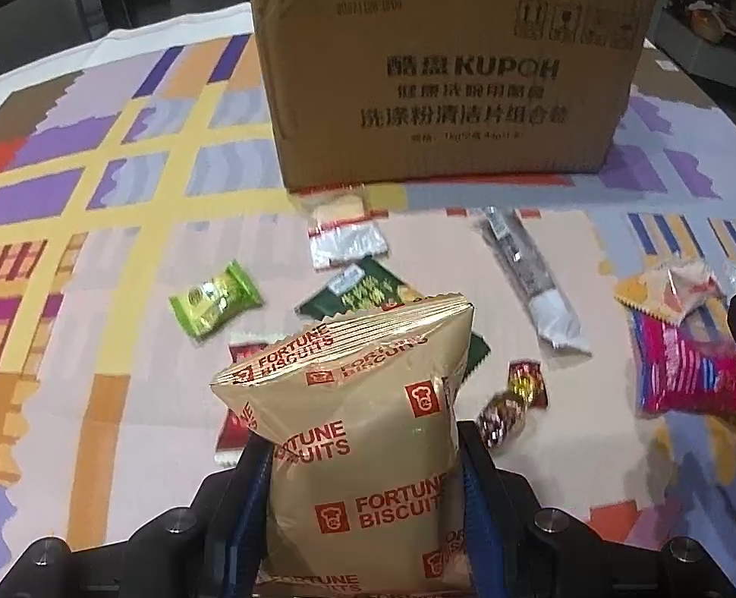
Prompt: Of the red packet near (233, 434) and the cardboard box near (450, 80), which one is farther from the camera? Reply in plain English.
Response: Comparing the cardboard box near (450, 80) with the red packet near (233, 434), the object at greater depth is the cardboard box.

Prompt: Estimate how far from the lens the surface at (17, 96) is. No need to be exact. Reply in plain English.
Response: The camera is separated from the surface at (17, 96) by 49 centimeters.

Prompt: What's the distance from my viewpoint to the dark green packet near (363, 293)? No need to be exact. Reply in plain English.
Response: The range from the camera to the dark green packet near (363, 293) is 24 centimeters.

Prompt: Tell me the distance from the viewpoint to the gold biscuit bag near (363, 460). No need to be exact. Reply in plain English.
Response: The distance from the camera to the gold biscuit bag near (363, 460) is 9 centimeters.

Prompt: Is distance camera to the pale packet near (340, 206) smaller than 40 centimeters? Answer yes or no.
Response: yes

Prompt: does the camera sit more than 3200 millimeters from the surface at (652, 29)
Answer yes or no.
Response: no

